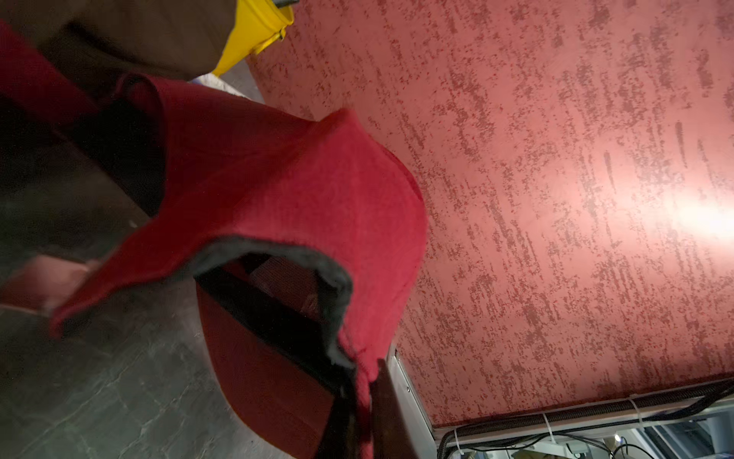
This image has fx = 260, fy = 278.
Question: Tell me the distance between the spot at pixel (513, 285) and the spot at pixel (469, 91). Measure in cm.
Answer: 32.1 cm.

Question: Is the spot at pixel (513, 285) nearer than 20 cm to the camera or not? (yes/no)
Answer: No.

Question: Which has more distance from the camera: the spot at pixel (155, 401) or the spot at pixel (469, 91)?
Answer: The spot at pixel (469, 91).

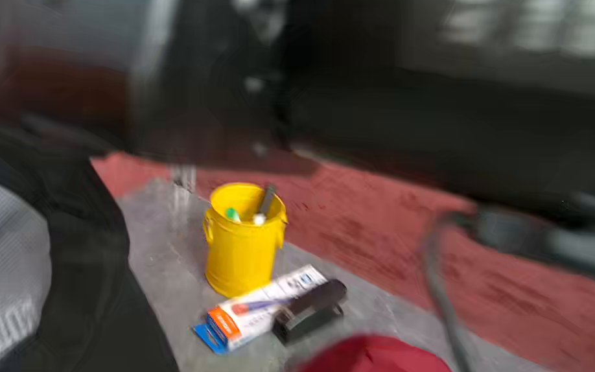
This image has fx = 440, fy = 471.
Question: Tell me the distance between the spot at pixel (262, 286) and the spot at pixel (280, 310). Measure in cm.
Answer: 4.5 cm.

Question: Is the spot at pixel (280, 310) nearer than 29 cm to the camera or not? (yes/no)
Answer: No.

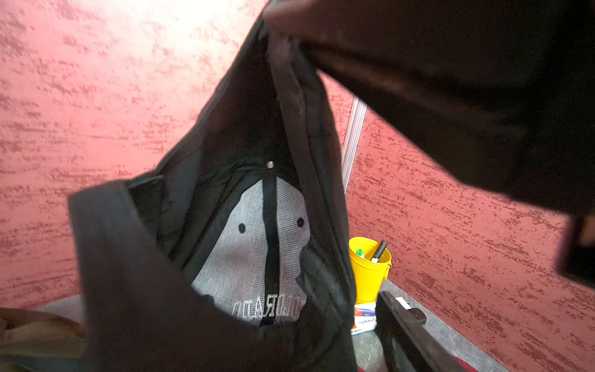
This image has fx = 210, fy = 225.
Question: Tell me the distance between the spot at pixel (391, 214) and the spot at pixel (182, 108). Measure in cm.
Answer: 59.8 cm.

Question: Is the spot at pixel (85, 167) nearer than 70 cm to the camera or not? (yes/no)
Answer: Yes.

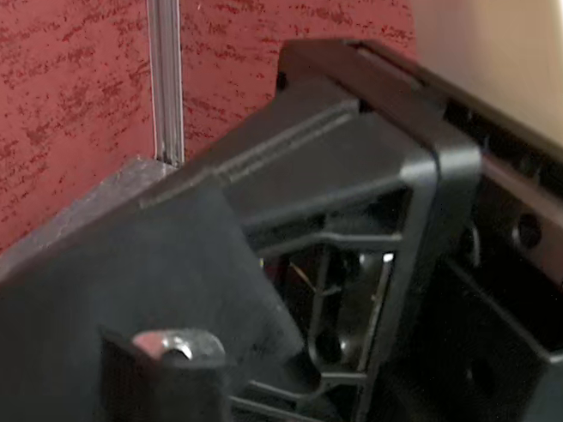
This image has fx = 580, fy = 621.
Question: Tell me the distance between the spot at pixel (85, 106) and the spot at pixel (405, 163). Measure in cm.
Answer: 71.0 cm.

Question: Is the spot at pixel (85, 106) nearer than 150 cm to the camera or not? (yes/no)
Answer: Yes.

